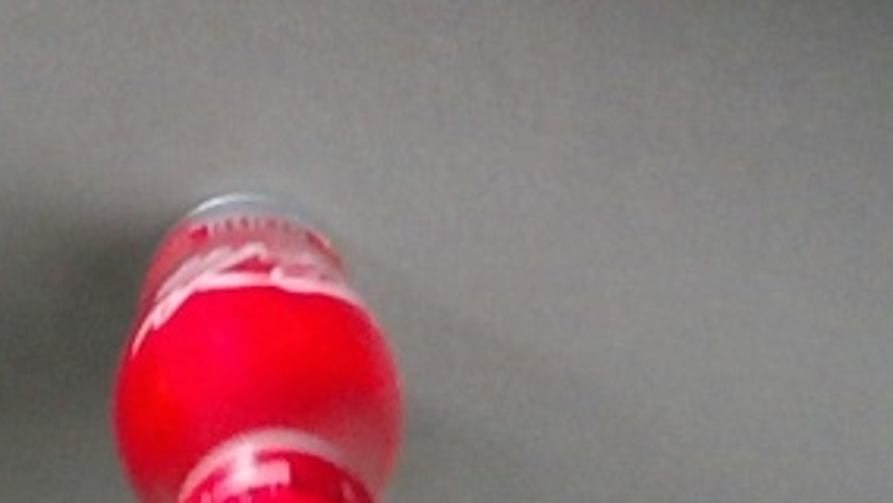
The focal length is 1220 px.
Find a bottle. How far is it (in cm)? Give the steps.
Location: (256, 391)
Edges: (121, 449), (397, 449)
Size in pixels = 397 − 121 = 276 px
Actual size ≈ 4.5 cm
Distance from the camera = focal length × actual size / size in pixels = 1220 × 4.5 / 276 = 19.9 cm
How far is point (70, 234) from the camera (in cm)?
30.6
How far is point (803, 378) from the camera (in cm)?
34.0
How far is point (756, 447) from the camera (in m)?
0.34
